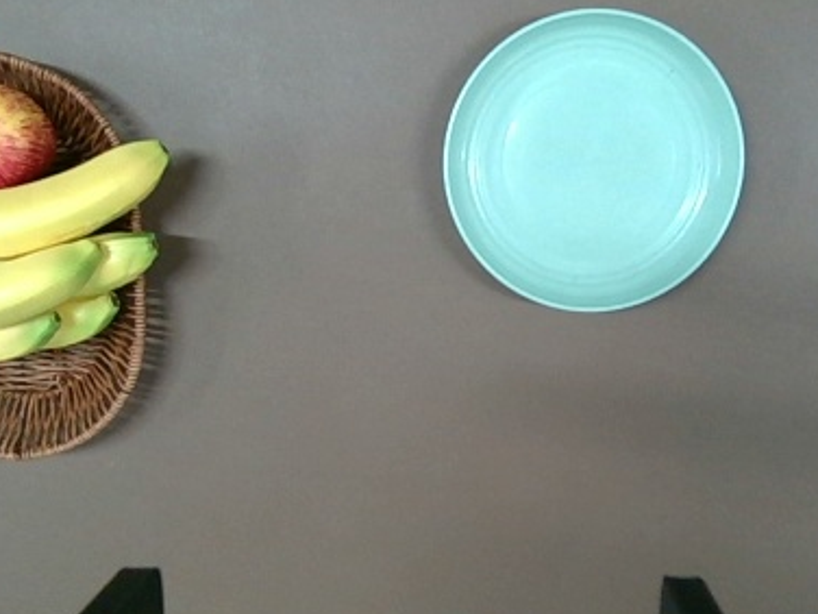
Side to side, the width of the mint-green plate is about 19.8 centimeters.
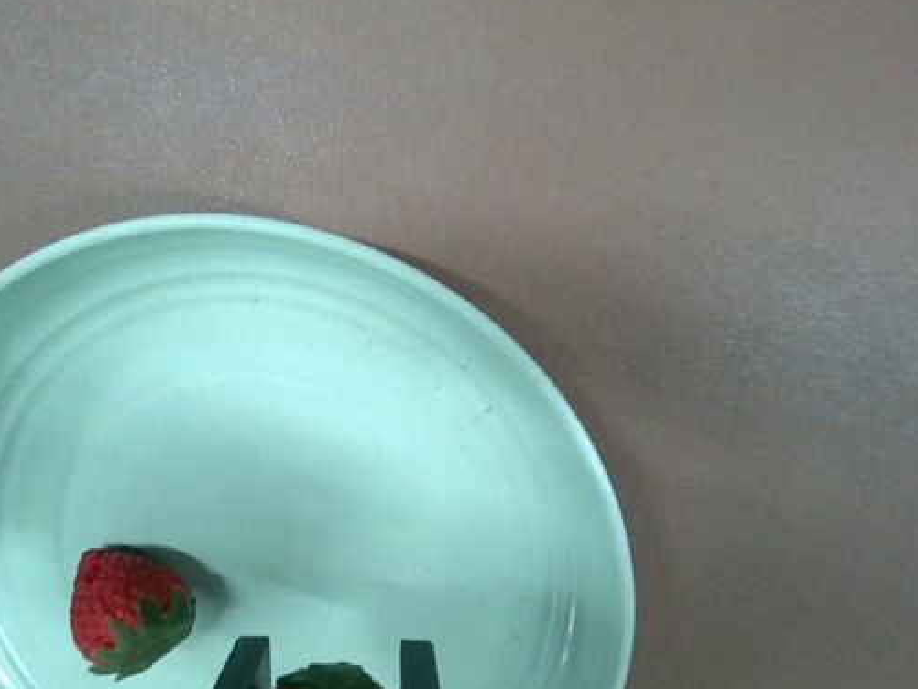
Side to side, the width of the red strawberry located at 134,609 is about 3.1 centimeters.
